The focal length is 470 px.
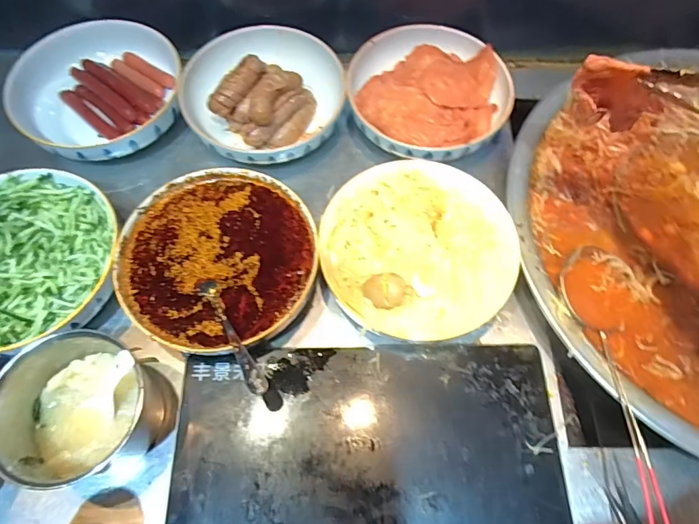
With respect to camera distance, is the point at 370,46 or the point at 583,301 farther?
the point at 370,46

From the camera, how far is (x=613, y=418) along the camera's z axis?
52.6 cm

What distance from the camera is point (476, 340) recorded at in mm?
565

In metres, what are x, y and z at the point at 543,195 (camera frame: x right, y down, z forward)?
(0.247, -0.084, 0.602)

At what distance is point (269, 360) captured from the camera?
1.731 ft

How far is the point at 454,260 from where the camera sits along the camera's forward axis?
22.20 inches

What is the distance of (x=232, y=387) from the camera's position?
0.518 m

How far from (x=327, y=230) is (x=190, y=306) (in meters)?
0.180

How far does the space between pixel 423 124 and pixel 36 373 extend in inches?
20.96

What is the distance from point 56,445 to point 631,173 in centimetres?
74.5

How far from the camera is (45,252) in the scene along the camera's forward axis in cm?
57.1

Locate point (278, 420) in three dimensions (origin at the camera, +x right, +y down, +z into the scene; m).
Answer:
(-0.075, 0.168, 0.502)

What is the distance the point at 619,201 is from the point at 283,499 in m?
0.529

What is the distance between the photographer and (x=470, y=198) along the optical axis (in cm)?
58.5

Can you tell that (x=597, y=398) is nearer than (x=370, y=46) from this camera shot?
Yes

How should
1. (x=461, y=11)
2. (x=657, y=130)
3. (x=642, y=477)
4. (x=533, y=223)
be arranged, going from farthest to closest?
(x=461, y=11) > (x=657, y=130) > (x=533, y=223) > (x=642, y=477)

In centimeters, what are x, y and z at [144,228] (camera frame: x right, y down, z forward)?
(-24.7, -4.0, 57.0)

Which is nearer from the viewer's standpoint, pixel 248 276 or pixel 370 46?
pixel 248 276

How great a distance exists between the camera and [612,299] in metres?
0.541

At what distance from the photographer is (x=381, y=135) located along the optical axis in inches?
24.52

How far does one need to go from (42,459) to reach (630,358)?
0.616m

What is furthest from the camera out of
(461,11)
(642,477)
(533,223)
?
(461,11)

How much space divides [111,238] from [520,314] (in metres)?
0.497
